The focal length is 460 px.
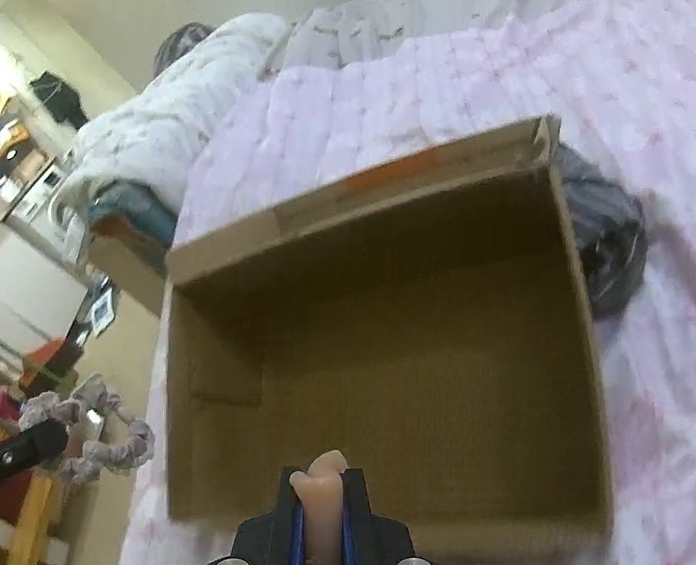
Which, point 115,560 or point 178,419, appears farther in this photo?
point 115,560

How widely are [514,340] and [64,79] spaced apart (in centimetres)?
378.0

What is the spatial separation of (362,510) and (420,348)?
9.51 inches

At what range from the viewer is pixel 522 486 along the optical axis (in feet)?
0.82

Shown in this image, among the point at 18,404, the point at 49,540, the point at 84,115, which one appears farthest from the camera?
the point at 84,115

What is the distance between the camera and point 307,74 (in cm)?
89.8

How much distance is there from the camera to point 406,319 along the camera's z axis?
34.1 cm

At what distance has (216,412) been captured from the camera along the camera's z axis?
0.34m

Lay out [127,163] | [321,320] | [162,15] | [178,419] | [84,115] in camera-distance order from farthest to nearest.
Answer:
[84,115], [162,15], [127,163], [321,320], [178,419]

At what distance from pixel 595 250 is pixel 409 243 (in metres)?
0.14

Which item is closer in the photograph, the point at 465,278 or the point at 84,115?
the point at 465,278

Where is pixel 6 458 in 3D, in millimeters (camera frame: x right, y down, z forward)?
(-150, 70, 147)

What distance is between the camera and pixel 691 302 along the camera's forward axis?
0.26m

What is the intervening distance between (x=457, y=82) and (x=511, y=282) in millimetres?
449

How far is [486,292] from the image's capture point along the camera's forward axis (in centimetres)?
31.4

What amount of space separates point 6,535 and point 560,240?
5.954 ft

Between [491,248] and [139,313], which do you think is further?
[139,313]

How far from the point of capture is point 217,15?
142.1cm

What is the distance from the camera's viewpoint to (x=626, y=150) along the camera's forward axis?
38.0cm

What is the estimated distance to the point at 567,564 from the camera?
193mm

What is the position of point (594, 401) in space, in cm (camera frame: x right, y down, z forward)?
(11.4, 5.0, 18.2)

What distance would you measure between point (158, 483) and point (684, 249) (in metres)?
0.56

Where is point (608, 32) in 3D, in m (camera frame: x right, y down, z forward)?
(0.417, -0.428, 0.570)
